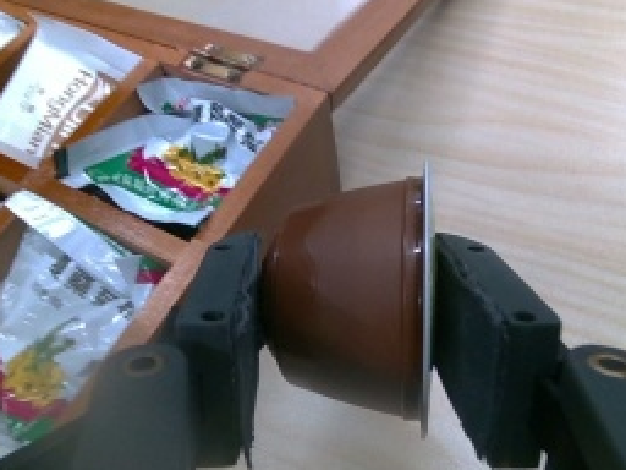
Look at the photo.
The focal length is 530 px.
Is the brown pod at pixel (343, 268)'s width under 64 mm?
1. Yes 2. No
=> 1
Looking at this photo, what's the depth of the brown pod at pixel (343, 268)?
1. 57 mm 2. 89 mm
=> 2
Checking: how far is the packet at pixel (72, 67) from the brown pod at pixel (343, 268)?
1. 731 mm 2. 344 mm 3. 162 mm 4. 1555 mm
=> 3
